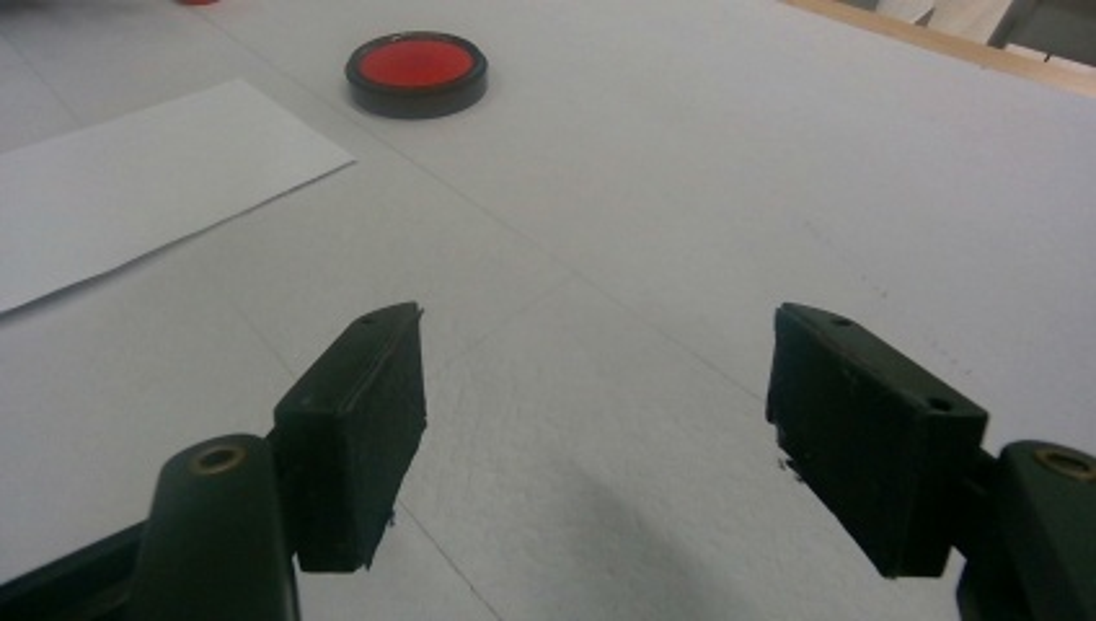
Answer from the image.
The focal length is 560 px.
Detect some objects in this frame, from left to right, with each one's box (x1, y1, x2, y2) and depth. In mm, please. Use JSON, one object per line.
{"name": "white paper sheet", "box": [0, 80, 354, 313], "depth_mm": 212}
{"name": "red and black button", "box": [346, 31, 489, 119], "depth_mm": 267}

